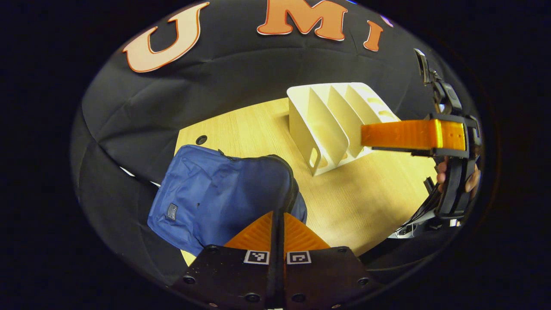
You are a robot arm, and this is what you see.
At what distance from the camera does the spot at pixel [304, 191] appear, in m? 0.381
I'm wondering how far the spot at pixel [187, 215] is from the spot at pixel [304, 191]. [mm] 322
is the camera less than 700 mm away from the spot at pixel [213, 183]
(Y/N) Y
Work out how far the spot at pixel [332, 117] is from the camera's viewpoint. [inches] 13.6
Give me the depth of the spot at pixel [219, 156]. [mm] 346
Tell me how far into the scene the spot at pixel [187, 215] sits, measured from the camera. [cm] 25.9
